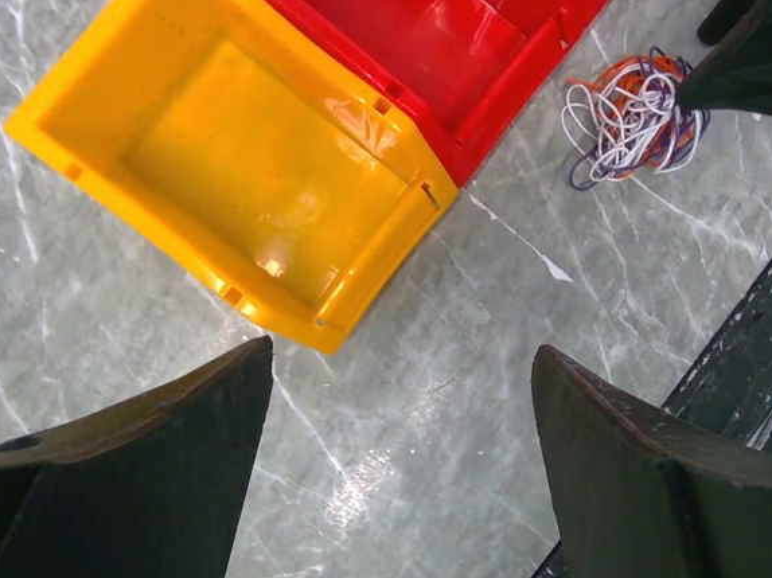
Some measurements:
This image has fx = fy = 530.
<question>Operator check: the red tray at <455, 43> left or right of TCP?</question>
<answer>right</answer>
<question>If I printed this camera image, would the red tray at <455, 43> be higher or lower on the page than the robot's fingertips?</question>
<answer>higher</answer>
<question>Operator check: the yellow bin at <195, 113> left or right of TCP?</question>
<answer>left</answer>
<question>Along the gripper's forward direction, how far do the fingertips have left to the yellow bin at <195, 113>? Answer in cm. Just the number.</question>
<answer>19.5</answer>
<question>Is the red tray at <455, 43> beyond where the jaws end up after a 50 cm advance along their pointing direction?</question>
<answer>no</answer>
